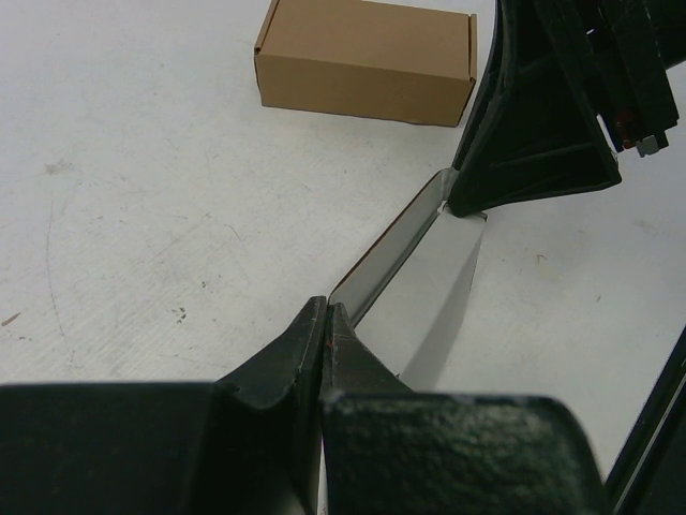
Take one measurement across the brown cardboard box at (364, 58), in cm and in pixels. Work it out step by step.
True span ≈ 17.8 cm
Edges: (255, 46), (474, 72)
Span in the image = √((474 - 255)² + (72 - 46)²) = 221 px
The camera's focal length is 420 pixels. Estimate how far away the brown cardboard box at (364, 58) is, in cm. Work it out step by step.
Distance from the camera = focal length · true span / span in the image = 420 · 17.8 / 221 = 33.8 cm
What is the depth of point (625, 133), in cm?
16.7
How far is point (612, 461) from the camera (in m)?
0.25
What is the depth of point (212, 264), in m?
0.30
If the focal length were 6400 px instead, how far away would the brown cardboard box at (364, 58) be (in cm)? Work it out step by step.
Distance from the camera = focal length · true span / span in the image = 6400 · 17.8 / 221 = 515.5 cm
